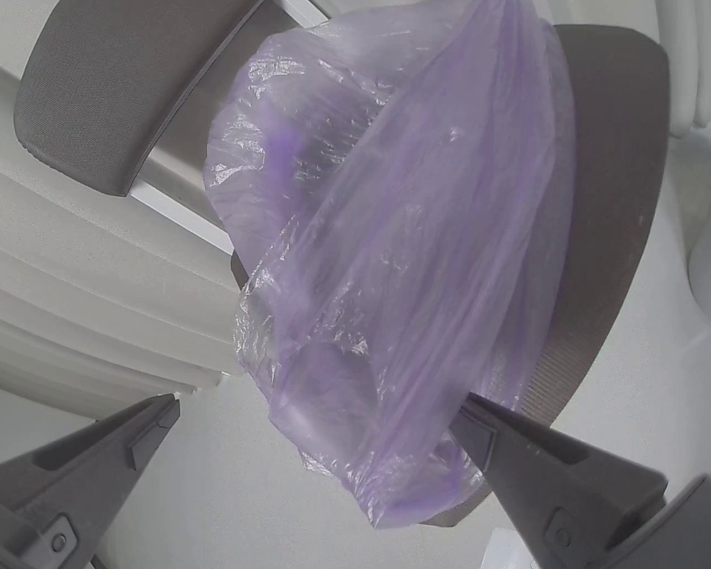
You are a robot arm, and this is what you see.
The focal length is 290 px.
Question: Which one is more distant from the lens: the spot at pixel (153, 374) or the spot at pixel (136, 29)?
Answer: The spot at pixel (153, 374).

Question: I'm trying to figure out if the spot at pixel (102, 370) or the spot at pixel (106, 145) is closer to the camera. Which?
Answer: The spot at pixel (106, 145).

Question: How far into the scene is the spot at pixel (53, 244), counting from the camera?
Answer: Roughly 12.7 in.

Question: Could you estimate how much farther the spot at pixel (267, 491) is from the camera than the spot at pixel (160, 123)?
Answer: Roughly 17.0 in.

